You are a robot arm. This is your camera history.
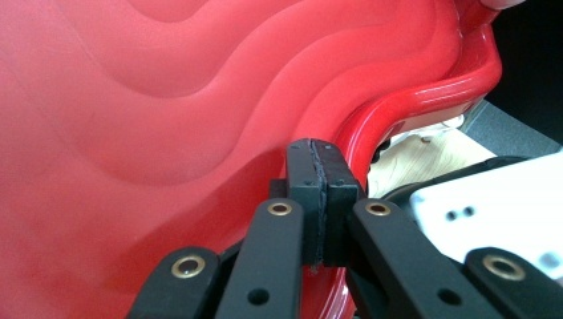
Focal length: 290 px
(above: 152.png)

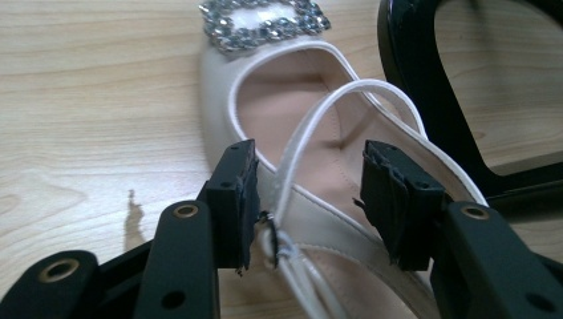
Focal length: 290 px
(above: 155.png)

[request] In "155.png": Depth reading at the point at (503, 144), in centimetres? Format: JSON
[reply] {"value_cm": 20.4}
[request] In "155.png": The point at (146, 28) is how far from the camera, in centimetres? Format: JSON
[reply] {"value_cm": 16.5}
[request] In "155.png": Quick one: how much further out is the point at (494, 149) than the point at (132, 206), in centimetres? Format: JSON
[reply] {"value_cm": 6.6}
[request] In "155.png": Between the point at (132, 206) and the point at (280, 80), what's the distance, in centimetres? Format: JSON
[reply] {"value_cm": 10.5}
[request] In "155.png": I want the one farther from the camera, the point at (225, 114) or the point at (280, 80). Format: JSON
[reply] {"value": "point at (280, 80)"}
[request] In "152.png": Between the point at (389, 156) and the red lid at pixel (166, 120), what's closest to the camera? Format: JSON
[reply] {"value": "red lid at pixel (166, 120)"}
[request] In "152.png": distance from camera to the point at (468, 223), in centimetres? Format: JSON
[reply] {"value_cm": 12.7}
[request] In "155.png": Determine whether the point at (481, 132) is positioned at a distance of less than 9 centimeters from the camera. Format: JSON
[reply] {"value": false}
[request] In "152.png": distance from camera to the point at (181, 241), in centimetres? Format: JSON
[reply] {"value_cm": 11.9}
